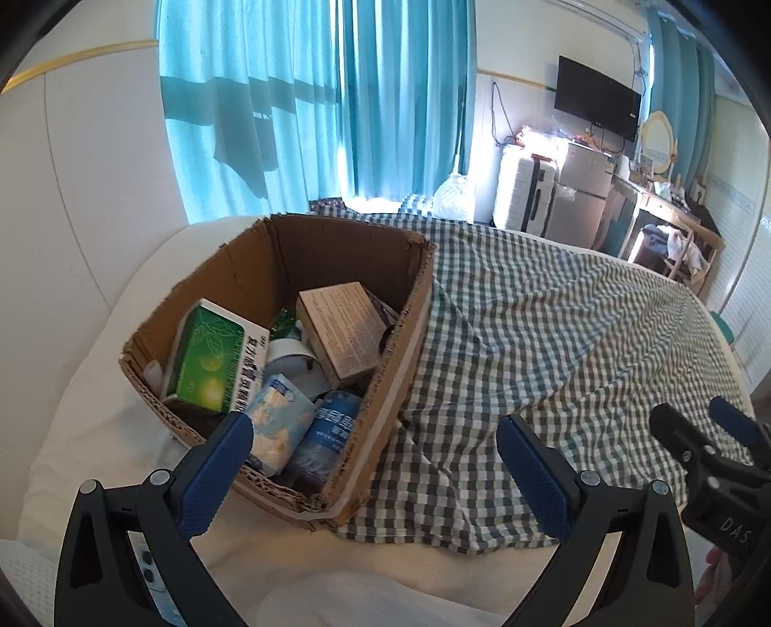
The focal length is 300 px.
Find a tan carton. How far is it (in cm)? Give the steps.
Location: (342, 328)
Opposite edges: (307, 344), (378, 314)
Apparent span = √((378 − 307)² + (344 − 314)²) = 77 px
Real span ≈ 8.0 cm
Distance from the camera = focal length × real span / apparent span = 300 × 8.0 / 77 = 31.2 cm
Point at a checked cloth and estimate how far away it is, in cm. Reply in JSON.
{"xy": [554, 347], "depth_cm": 38.2}
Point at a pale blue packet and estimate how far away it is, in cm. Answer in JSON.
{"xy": [279, 425], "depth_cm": 22.8}
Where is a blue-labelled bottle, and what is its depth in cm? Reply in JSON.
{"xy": [327, 437], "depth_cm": 24.6}
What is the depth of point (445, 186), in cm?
155.6
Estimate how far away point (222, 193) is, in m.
0.85
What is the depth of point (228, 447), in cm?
8.3
